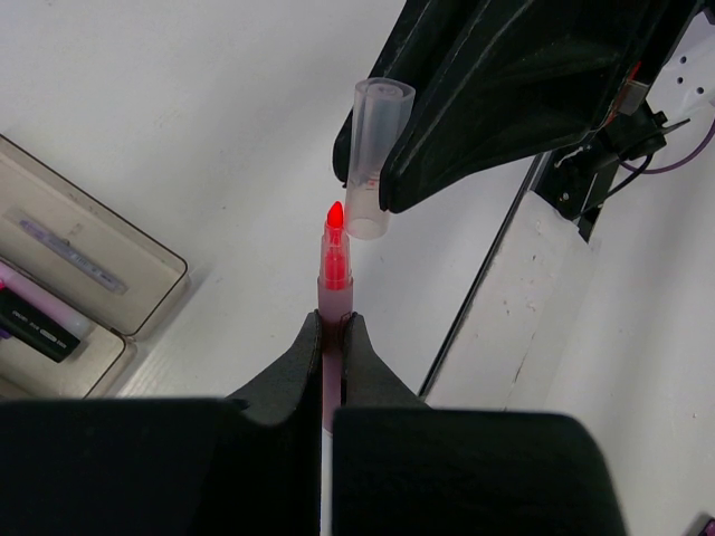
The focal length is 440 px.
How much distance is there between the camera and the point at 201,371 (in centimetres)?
41.2

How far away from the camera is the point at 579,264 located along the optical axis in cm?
59.5

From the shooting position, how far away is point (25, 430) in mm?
32

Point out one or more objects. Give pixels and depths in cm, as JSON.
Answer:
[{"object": "grey pen", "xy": [69, 248], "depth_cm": 39.3}, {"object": "thin pink pen", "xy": [333, 279], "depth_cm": 12.7}, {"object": "cap", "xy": [374, 156], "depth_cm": 10.3}]

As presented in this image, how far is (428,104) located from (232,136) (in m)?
0.422

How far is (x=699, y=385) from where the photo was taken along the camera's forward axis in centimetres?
61.2

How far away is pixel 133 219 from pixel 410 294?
300 mm

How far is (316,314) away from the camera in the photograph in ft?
0.465

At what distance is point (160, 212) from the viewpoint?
435 mm

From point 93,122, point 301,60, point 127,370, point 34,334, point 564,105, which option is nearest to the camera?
point 564,105

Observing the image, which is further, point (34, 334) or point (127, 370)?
point (127, 370)

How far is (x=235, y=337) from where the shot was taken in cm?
42.9

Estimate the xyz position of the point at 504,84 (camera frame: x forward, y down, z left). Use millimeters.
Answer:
(109, -47, -37)

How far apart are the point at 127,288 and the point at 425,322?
0.308 meters

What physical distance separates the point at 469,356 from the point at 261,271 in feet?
0.824

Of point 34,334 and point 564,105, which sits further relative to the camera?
point 34,334

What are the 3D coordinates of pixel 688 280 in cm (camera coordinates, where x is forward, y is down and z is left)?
(65.7, 1.5, -50.6)

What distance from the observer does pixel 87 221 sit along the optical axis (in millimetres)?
411
